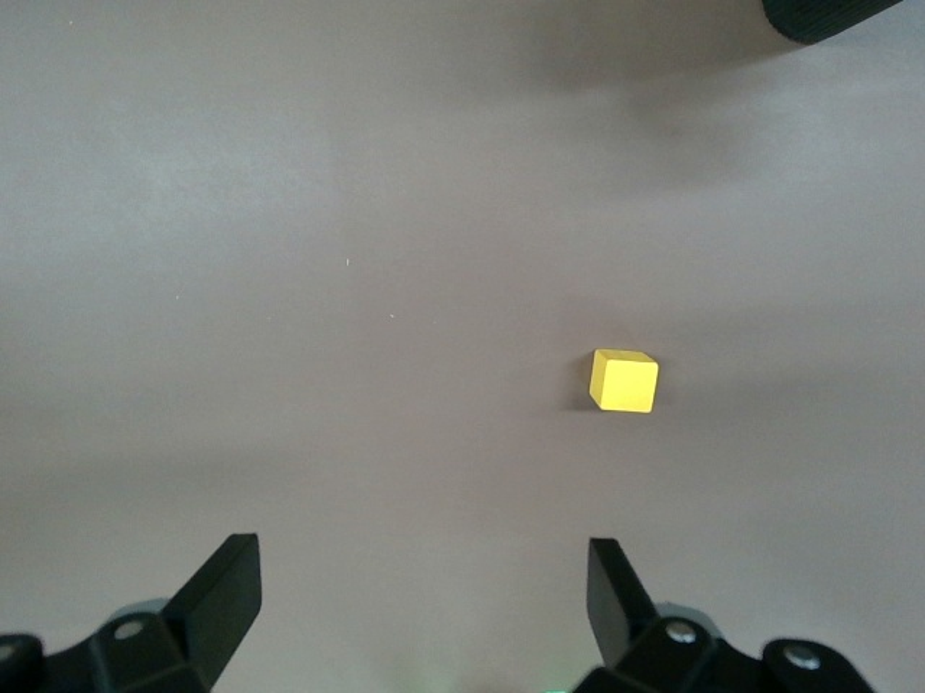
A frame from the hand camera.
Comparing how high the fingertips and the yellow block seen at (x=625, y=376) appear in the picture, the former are lower.
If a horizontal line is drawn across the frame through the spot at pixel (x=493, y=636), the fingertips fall above it.
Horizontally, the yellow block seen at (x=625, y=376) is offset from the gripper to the right.
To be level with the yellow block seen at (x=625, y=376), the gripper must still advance 0.355 metres.
